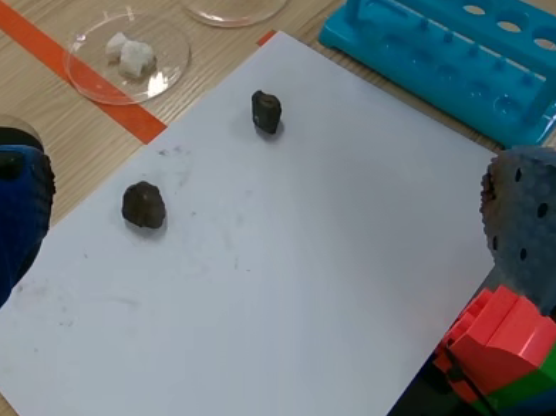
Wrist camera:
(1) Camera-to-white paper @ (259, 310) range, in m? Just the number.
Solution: 0.311
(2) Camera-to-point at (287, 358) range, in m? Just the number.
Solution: 0.299
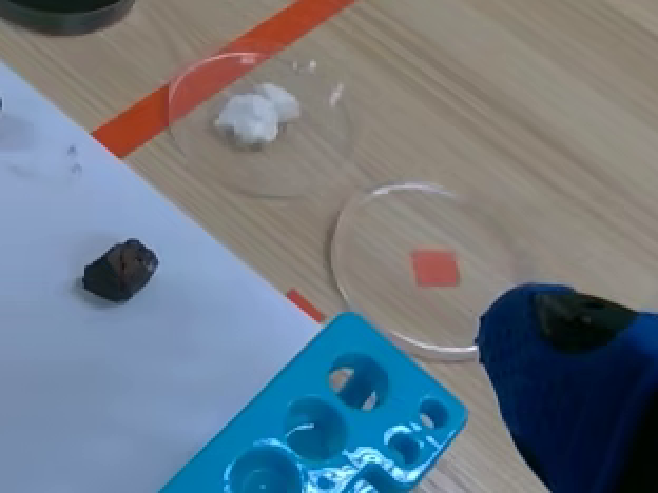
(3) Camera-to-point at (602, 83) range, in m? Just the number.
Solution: 0.494
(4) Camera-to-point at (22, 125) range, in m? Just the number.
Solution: 0.362
